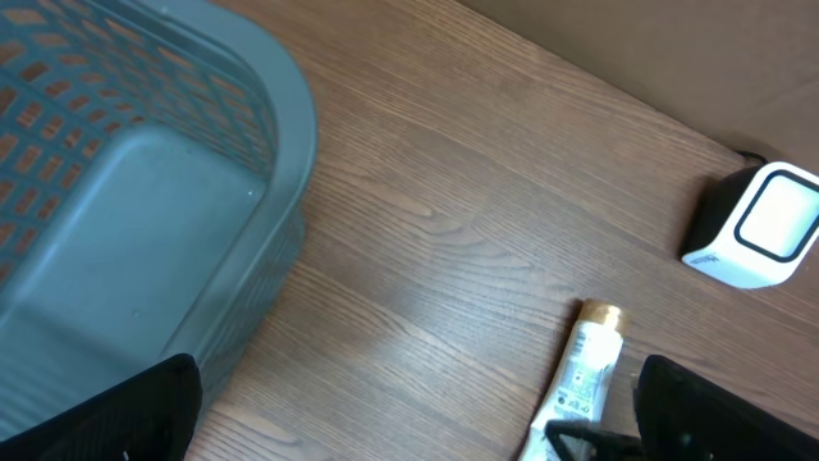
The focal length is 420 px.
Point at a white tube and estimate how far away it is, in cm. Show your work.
Location: (579, 389)
Opposite edges: (554, 377), (604, 399)
Apparent size = √((604 − 554)² + (399 − 377)²) = 55 px
True size ≈ 5.4 cm
Depth = focal length × true size ÷ apparent size = 420 × 5.4 ÷ 55 = 41.2 cm
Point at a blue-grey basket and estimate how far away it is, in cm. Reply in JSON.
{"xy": [183, 146], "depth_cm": 44.8}
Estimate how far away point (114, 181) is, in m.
0.442
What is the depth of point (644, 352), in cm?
47.0
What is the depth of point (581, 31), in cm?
47.7
